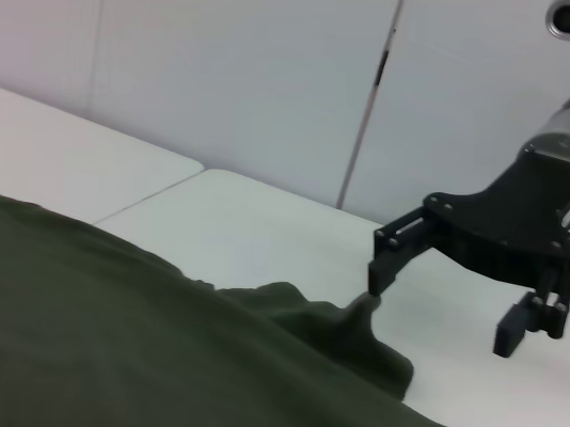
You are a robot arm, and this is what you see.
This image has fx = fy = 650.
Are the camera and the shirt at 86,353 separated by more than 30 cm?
yes
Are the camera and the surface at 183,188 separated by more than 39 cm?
yes
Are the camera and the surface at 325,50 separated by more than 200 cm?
no
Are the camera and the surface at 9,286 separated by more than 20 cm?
yes
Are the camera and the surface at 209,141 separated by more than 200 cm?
no
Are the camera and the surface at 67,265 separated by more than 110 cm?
no
